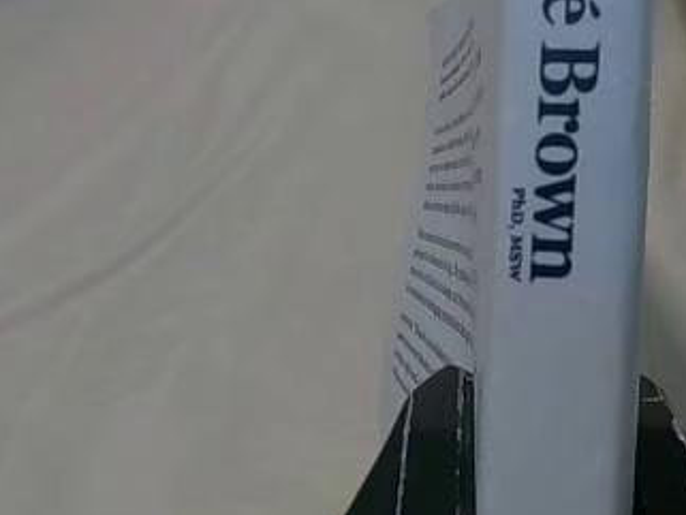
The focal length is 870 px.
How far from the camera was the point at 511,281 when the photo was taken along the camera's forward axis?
0.067 m

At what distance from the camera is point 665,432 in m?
0.080

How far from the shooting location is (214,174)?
0.452m

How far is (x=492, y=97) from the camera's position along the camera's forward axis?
68 millimetres

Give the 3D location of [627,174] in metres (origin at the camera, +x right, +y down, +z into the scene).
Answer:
(0.022, -0.006, 0.064)

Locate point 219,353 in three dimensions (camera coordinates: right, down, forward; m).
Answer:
(-0.050, 0.039, 0.367)

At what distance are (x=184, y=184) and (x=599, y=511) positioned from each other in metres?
0.404

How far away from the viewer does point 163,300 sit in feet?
1.340

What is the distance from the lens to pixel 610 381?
0.214ft

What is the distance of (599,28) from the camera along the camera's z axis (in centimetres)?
6.4

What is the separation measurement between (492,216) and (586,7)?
0.059 ft

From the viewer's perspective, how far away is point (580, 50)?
0.212 ft

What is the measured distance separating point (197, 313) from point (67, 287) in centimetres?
8.7

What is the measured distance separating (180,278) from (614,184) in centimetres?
36.1

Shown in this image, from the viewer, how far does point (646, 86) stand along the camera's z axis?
0.064 metres

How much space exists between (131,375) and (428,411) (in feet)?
1.030

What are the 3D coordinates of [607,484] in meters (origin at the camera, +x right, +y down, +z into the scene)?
(0.021, 0.018, 0.066)

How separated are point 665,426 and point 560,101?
3.5 centimetres
